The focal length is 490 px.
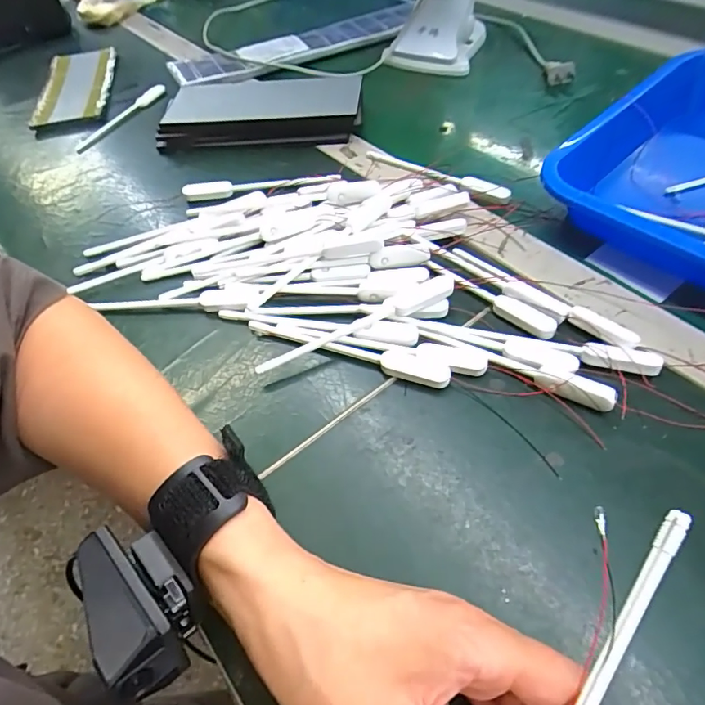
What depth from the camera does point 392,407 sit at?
311 millimetres

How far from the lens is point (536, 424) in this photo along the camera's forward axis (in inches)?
11.60

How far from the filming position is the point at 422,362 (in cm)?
31.9

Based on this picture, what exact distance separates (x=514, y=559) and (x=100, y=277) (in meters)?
0.364

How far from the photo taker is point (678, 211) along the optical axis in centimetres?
39.7

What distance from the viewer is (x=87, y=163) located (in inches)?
20.72

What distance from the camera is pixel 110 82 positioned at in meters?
0.626

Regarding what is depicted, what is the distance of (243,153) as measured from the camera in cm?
50.9

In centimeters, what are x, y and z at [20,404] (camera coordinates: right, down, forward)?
(-16.9, 2.6, 25.1)

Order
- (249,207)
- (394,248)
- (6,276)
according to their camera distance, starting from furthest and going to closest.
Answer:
1. (249,207)
2. (394,248)
3. (6,276)

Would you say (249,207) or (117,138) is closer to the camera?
(249,207)

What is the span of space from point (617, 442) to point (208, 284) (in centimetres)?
30.0

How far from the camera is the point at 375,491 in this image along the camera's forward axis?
0.279 meters

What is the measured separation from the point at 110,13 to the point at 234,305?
67.6 cm

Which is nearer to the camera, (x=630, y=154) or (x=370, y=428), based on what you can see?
(x=370, y=428)

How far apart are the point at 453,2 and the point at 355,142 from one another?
0.226 meters

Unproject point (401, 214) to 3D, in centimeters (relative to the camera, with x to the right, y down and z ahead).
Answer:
(4.1, -11.3, 40.6)

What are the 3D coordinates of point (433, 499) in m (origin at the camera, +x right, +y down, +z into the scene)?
(0.045, 0.081, 0.274)

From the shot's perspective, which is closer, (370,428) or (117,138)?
(370,428)

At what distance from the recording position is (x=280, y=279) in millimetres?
372

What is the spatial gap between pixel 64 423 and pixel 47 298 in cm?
7.7

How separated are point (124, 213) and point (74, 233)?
1.85 inches

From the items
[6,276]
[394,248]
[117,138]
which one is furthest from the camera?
[117,138]
